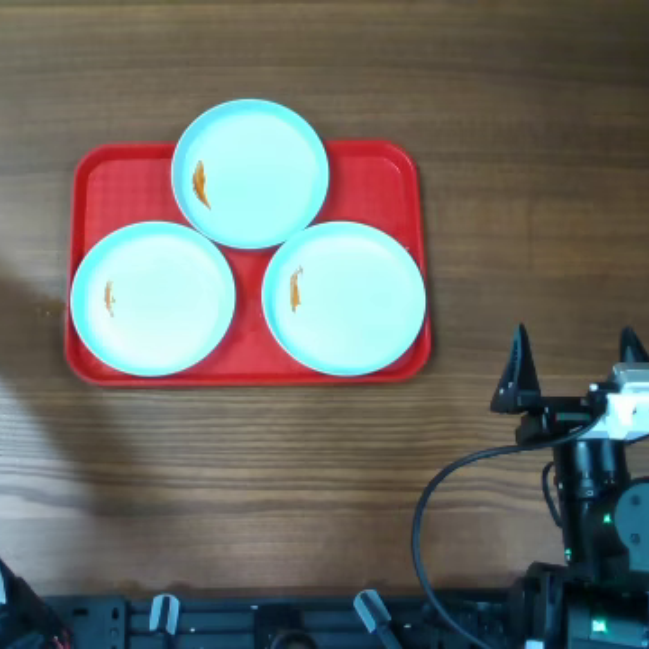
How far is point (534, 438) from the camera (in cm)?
71.9
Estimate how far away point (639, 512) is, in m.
0.590
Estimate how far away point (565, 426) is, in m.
0.678
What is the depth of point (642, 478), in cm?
59.8
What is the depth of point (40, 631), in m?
0.722
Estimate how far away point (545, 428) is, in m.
0.682
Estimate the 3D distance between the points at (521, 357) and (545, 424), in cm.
6.3
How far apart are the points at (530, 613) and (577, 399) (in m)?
0.190
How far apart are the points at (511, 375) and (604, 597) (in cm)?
19.8
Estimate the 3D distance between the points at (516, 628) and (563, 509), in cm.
12.5
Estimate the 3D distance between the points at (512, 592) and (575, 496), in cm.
11.3
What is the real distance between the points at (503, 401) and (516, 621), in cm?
19.3
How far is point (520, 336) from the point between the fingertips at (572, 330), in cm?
5.6
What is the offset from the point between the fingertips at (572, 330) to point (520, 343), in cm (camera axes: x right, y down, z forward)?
-5.4, 1.1, -2.1
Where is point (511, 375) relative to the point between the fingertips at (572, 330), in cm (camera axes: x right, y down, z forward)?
-5.7, 4.0, -0.5
